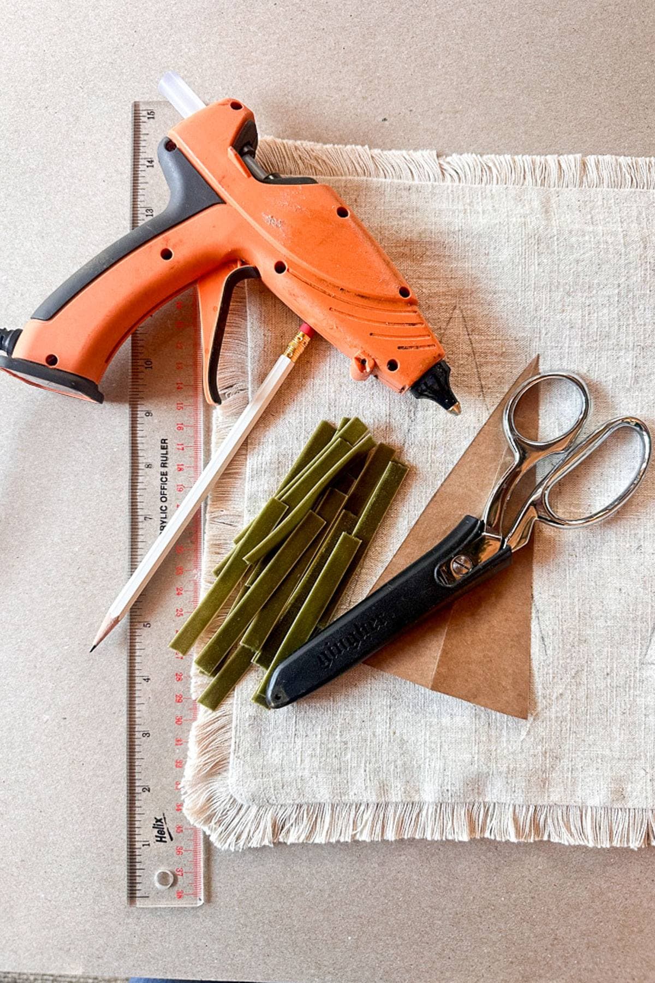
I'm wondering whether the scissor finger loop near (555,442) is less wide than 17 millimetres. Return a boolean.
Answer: false
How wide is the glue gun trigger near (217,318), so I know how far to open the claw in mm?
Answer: 13 millimetres
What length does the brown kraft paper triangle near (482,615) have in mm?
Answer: 165 millimetres
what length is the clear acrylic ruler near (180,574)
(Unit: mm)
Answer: 392 millimetres
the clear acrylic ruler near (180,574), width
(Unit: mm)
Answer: 32 millimetres
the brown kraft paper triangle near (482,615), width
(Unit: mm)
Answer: 75 millimetres
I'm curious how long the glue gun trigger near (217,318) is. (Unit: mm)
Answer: 65 millimetres
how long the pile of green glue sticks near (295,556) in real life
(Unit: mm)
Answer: 150 millimetres
